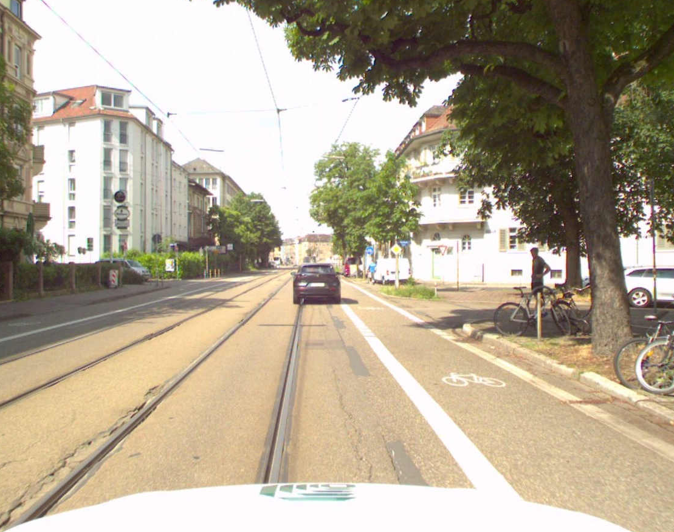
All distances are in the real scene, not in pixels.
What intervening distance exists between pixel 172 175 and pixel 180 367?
6789 centimetres

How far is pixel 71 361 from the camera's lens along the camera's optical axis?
29.5ft

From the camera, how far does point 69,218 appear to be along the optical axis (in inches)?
2181

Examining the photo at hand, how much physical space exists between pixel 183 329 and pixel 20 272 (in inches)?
504

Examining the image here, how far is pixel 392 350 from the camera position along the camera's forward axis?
1054 centimetres

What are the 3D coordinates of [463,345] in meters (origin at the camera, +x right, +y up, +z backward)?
(2.42, -1.52, -11.66)

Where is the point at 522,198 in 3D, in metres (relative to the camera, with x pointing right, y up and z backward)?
(7.25, 2.63, -23.79)

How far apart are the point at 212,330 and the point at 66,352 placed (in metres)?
3.93

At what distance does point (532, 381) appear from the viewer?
8017 mm

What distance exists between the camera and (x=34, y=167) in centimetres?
3582

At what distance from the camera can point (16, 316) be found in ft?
55.7

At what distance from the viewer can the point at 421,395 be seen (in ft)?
22.6

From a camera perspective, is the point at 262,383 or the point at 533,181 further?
the point at 533,181

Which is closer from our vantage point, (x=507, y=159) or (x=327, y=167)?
(x=507, y=159)

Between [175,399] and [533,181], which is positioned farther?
[533,181]

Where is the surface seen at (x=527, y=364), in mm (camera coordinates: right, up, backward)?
(2948, -1512, -9437)

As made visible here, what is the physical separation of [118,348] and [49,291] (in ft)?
56.7

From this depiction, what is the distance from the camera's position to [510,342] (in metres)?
11.1

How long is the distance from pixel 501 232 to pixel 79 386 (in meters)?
38.5

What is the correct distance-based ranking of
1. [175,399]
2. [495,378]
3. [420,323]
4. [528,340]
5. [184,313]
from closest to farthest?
[175,399], [495,378], [528,340], [420,323], [184,313]

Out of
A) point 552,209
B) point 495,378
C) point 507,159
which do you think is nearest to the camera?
point 495,378

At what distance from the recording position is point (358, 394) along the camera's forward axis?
22.8ft

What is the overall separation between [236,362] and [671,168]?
70.2 feet
